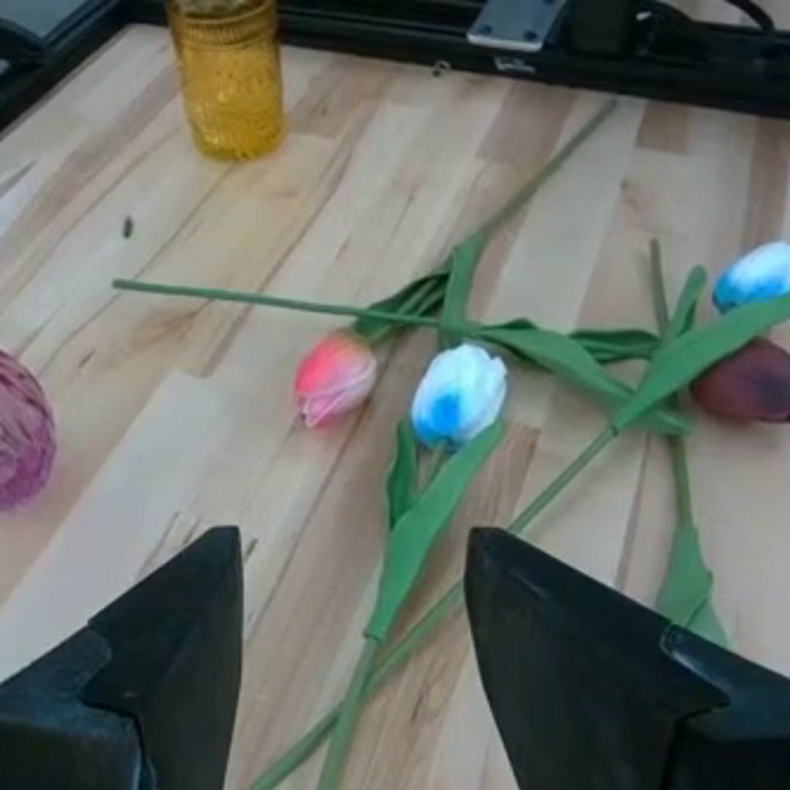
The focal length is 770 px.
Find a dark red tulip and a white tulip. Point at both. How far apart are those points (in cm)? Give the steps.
Dark red tulip: pixel (758, 386), depth ≈ 31.3 cm
White tulip: pixel (462, 389), depth ≈ 32.0 cm
Difference in the image plane ≈ 12.0 cm
Depth difference = 32.0 - 31.3 = 0.7 cm
Straight-line distance = sqrt(difference in the image plane^2 + depth difference^2) = sqrt(12.0^2 + 0.7^2) = 12.0 cm
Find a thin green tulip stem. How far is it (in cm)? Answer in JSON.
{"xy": [332, 776], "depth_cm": 26.0}
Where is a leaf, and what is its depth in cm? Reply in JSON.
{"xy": [415, 531], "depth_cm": 29.7}
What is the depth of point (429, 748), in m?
0.264
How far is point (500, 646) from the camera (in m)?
0.092
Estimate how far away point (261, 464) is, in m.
0.343
